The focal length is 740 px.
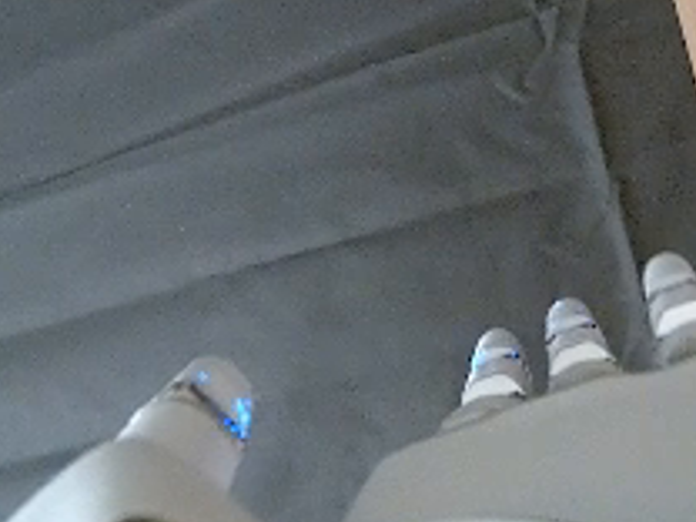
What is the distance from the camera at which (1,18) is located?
0.650 metres

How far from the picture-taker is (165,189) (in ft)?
1.963

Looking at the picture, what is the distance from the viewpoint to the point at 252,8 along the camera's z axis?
579mm

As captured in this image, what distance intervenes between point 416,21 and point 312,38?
8.1 centimetres

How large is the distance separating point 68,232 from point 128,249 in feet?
0.176

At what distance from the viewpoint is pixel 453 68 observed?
528mm

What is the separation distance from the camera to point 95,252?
2.020 feet

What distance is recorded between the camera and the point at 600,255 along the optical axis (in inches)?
19.66

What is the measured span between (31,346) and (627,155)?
18.62 inches

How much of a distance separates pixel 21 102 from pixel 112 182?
0.104 metres

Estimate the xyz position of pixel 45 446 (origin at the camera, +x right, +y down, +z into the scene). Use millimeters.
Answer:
(-224, 127, 625)

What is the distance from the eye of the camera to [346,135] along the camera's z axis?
1.813 feet

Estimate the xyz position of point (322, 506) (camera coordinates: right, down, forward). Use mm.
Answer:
(-13, 159, 555)

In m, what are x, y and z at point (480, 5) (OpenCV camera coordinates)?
(0.098, -0.172, 0.523)

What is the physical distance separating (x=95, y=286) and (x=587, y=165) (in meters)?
0.384

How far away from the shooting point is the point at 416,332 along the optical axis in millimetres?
538

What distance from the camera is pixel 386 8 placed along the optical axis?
545 millimetres

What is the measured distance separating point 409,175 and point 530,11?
0.140 metres
